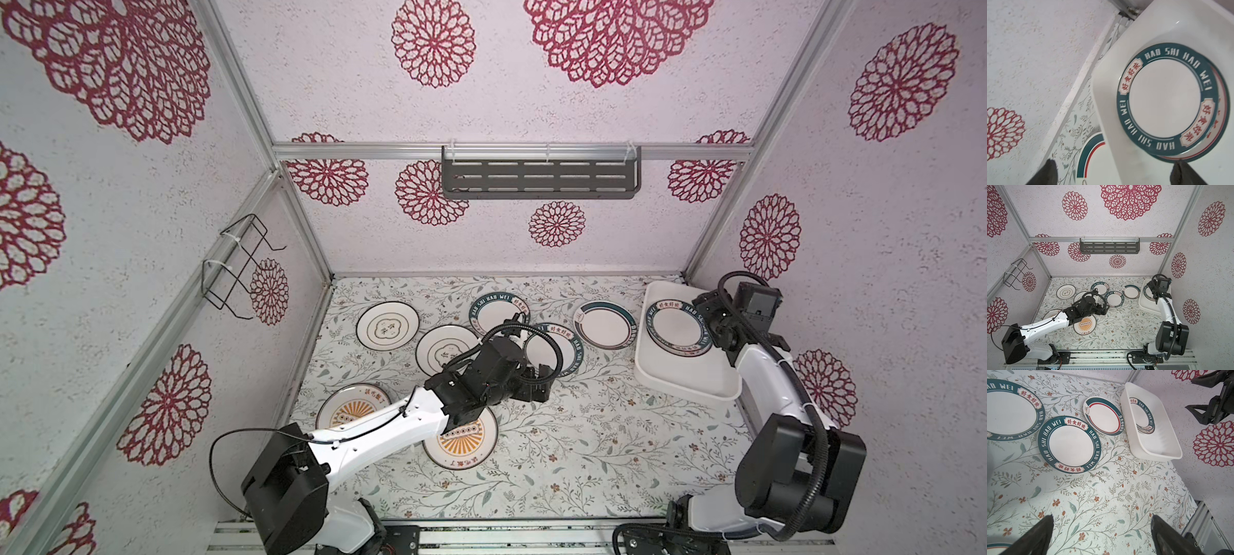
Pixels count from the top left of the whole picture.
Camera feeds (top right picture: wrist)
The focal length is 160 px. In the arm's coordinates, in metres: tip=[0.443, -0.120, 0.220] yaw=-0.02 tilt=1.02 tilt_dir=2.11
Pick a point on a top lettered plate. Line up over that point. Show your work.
Top lettered plate: at (1165, 101)
Spot straight below the gripper: (1204, 155)
Gap right in the image ≈ -0.054 m
Gap up in the image ≈ 0.084 m
Image right, in the arm's axes = (cos(yaw), sin(yaw)) = (cos(-0.02), sin(-0.02)) = (1.000, -0.020)
Image up, in the arm's axes = (-sin(yaw), cos(yaw)) = (0.020, 1.000)
Move = gap right · image right + gap up · image up = -0.054 · (1.000, -0.020) + 0.084 · (0.020, 1.000) = (-0.052, 0.085) m
New position = tip + move = (0.443, -0.120) + (-0.052, 0.085) = (0.391, -0.035) m
Distance to move = √((-0.052)² + 0.085²) = 0.100 m
Lined up already (within 0.02 m)? 0.100 ≥ 0.02, so no
